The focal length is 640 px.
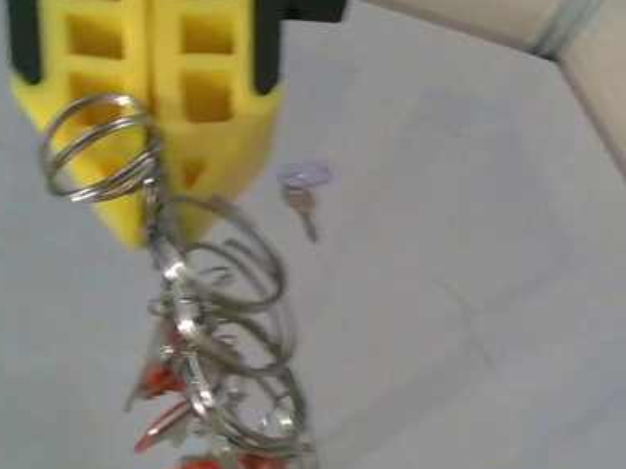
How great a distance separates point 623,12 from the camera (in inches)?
30.88

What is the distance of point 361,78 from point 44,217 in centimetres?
34.4

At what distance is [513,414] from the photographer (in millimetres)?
413

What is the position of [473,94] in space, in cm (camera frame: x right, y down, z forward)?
(17.2, -14.9, 68.6)

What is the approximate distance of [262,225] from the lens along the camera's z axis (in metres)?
0.441

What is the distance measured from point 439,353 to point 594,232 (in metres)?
0.271

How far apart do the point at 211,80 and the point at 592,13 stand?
33.08 inches

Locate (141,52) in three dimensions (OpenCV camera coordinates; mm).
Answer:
(-33, -35, 127)

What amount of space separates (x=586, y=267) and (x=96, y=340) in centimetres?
42.3

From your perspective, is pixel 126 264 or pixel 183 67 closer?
pixel 183 67

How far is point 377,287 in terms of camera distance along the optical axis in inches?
17.50

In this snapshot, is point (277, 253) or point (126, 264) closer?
point (126, 264)

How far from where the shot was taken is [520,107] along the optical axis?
71.2 cm

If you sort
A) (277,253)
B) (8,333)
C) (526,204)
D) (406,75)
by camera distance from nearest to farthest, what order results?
(8,333), (277,253), (526,204), (406,75)

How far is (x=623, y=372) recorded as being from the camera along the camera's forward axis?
48.4 centimetres

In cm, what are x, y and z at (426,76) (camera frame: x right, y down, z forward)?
(11.9, -16.4, 67.2)

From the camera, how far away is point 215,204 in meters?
0.135

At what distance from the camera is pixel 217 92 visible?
134 millimetres

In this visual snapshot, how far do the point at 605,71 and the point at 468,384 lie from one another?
21.74 inches

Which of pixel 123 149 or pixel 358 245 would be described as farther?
pixel 358 245

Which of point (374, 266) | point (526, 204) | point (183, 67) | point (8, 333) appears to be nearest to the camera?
point (183, 67)

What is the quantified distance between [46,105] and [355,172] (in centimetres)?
40.3

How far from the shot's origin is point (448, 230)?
0.516m
